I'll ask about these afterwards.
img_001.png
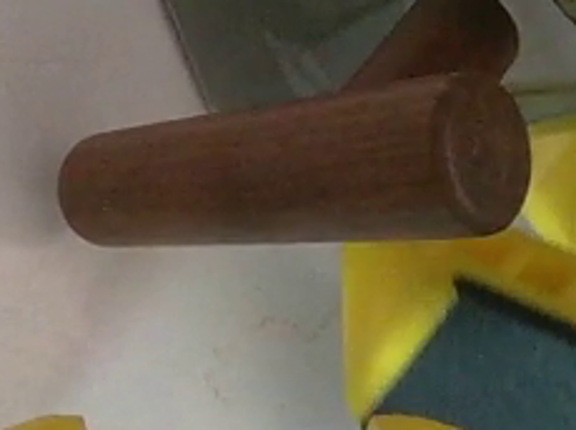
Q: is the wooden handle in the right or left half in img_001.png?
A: right
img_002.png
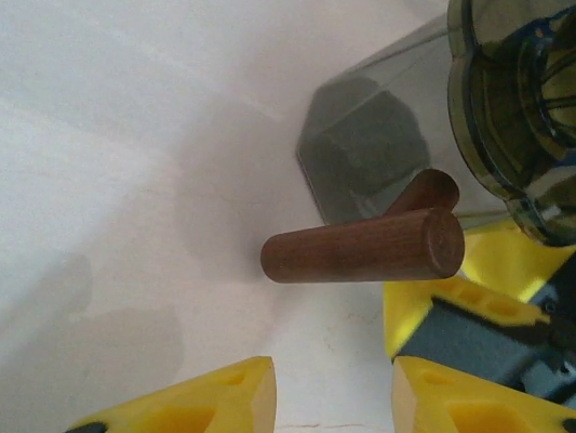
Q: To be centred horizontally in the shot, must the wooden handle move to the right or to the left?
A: left
